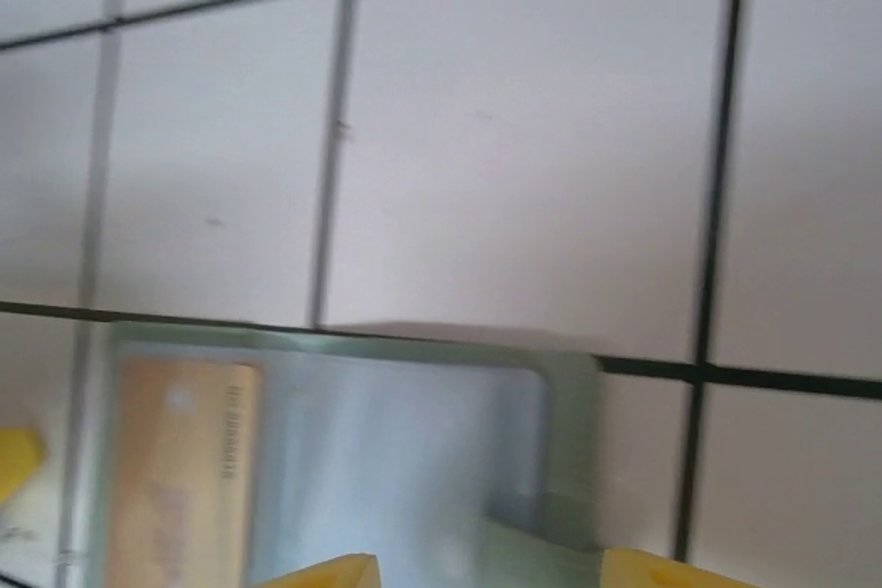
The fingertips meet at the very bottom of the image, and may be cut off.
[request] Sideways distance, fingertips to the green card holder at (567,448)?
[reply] The left/right displacement of the green card holder at (567,448) relative to the tool tip is 18 mm right.
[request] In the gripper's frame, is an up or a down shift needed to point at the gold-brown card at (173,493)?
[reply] In gripper coordinates, the vertical direction toward the gold-brown card at (173,493) is down.
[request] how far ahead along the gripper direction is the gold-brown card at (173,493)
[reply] Along where the gripper points, the separation between its tips and the gold-brown card at (173,493) is 71 mm.
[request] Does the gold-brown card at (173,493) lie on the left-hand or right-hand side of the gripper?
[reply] The gold-brown card at (173,493) is positioned to the gripper's left.
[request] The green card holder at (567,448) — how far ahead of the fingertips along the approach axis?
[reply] Projected onto the approach axis, the distance from the fingertips to the green card holder at (567,448) comes to 42 mm.
